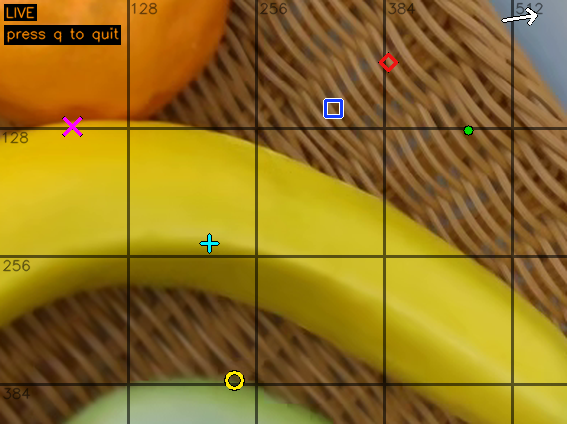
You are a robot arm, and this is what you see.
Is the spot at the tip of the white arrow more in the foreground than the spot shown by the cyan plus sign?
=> no
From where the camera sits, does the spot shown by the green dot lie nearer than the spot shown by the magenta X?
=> no
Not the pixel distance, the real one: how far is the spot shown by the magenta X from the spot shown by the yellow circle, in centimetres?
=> About 9.1 centimeters.
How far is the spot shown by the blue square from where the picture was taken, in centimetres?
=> About 24.3 centimeters from the camera.
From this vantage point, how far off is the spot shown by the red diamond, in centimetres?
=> 23.4 centimeters.
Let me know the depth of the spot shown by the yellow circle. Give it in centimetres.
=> Roughly 24.1 centimeters from the viewpoint.
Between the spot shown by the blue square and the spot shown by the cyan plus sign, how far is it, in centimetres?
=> Approximately 7.7 centimeters.
